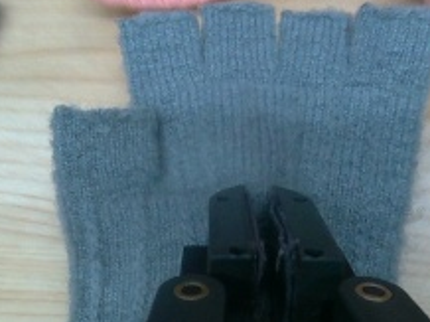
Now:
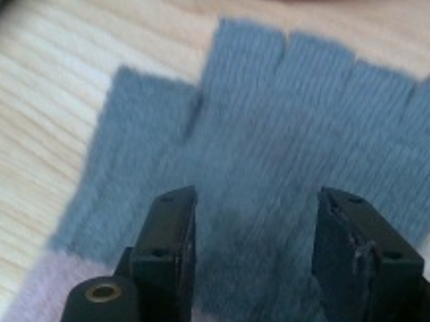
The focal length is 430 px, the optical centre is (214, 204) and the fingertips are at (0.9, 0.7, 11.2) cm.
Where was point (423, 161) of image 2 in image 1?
[385, 96]
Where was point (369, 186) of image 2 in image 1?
[343, 143]
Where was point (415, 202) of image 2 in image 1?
[392, 141]
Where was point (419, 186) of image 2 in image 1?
[391, 124]
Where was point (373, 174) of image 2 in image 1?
[342, 129]
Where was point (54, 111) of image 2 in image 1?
[40, 189]
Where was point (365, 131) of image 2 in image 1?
[319, 86]
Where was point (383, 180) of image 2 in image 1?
[354, 131]
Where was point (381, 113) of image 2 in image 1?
[327, 62]
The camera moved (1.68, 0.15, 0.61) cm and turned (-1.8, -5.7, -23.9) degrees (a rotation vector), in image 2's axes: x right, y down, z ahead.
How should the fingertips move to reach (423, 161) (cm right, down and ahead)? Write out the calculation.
In image 1: (385, 96)
Lens distortion: small
With the camera's turn undone = (385, 96) rotated by (1.8, 5.7, 23.9) degrees = (471, 168)
Disparity in x = 471 - 423 = 48 px
Pixels from centre = 471 - 214 = 257 px
Depth = (focal length * move right - pixels from centre * move ahead) / disparity = (430 * 1.68 - 257 * 0.61) / 48 = (722.4 - 156.77) / 48 = 565.63 / 48 = 11.8 cm
Right of the camera = (x - centre x) * depth / focal length = (423 - 214) * 11.8 / 430 = 5.7 cm
Down from the camera = (y - centre y) * depth / focal length = (161 - 204) * 11.8 / 430 = -1.2 cm
Offset = (right, down, depth) - fingertips = (5.7, -1.2, 11.8) - (0.9, 0.7, 11.2) = (4.8, -1.9, 0.6) cm
Between the fingers? maybe
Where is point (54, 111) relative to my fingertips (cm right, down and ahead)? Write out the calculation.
In image 1: (40, 189)
Lens distortion: small
With the camera's turn undone = (40, 189) rotated by (1.8, 5.7, 23.9) degrees = (109, 118)
Disparity in x = 109 - 54 = 55 px
Pixels from centre = 109 - 214 = -105 px
Depth = (focal length * move right - pixels from centre * move ahead) / disparity = (430 * 1.68 - (-105) * 0.61) / 55 = (722.4 - (-64.05)) / 55 = 786.45 / 55 = 14.3 cm
Right of the camera = (x - centre x) * depth / focal length = (54 - 214) * 14.3 / 430 = -5.3 cm
Down from the camera = (y - centre y) * depth / focal length = (111 - 204) * 14.3 / 430 = -3.1 cm
Offset = (right, down, depth) - fingertips = (-5.3, -3.1, 14.3) - (0.9, 0.7, 11.2) = (-6.2, -3.8, 3.1) cm
Between the fingers? no
